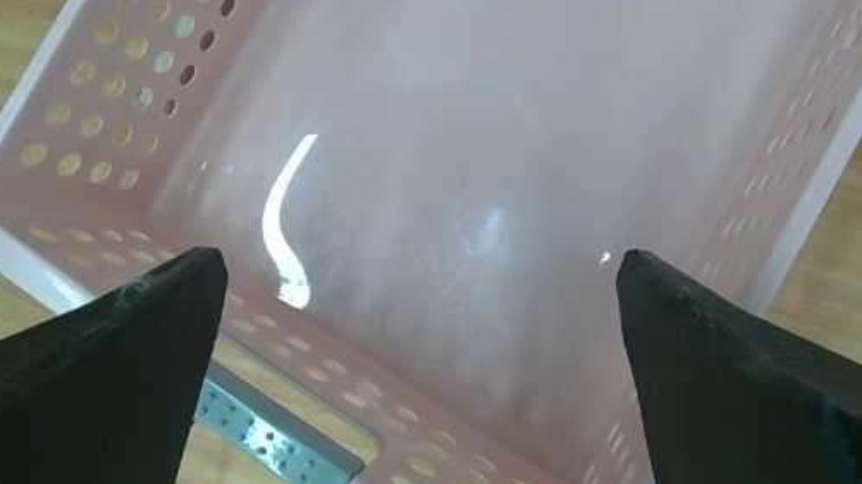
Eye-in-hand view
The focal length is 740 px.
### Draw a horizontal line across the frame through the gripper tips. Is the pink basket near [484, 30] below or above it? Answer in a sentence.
The pink basket near [484, 30] appears above the gripper tips in the frame.

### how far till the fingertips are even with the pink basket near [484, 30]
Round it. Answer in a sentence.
The axial distance from the jaws to the pink basket near [484, 30] is 6 in.

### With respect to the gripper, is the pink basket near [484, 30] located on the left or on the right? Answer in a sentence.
Relative to the gripper, the pink basket near [484, 30] is on the right.

